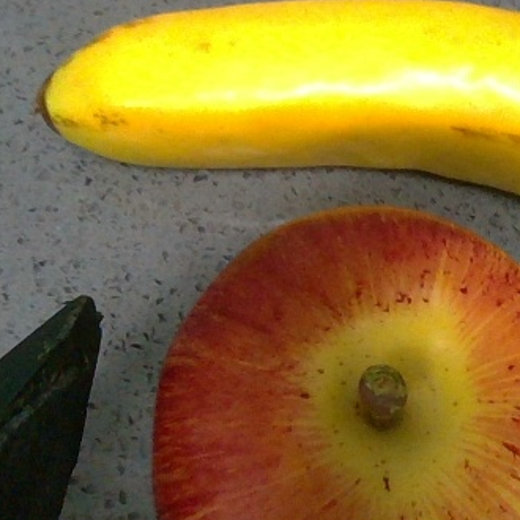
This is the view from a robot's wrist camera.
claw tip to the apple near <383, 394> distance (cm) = 2
